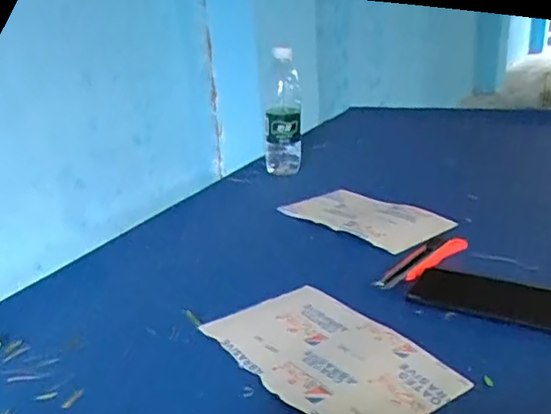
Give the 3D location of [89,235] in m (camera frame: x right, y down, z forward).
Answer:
(-0.600, 0.091, 1.852)

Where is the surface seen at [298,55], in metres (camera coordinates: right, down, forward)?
(0.101, -0.671, 2.542)

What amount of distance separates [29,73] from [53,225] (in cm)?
49.4

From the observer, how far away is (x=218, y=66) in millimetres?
2215

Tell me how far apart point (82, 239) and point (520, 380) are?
5.161 ft

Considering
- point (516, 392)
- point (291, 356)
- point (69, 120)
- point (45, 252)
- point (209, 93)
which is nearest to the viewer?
point (516, 392)

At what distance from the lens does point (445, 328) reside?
578mm

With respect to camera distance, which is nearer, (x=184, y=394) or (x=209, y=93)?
(x=184, y=394)

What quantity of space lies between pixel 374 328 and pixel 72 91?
1559mm

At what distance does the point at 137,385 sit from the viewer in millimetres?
509

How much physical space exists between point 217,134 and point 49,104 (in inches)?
31.15

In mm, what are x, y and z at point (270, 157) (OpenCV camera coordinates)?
(-10, -97, 1117)

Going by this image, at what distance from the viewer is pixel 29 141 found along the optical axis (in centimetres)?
183.5

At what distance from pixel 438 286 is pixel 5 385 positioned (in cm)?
47.2

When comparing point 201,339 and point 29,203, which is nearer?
point 201,339

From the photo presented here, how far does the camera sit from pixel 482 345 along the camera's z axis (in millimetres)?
534

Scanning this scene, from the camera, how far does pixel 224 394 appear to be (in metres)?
0.49

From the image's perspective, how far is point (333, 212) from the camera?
884 millimetres

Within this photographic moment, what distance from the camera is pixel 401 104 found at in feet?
5.90

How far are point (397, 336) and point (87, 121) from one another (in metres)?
1.56

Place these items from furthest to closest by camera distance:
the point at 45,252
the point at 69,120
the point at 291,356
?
the point at 69,120
the point at 45,252
the point at 291,356

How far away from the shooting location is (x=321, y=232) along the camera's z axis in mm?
823

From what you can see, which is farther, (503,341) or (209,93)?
(209,93)
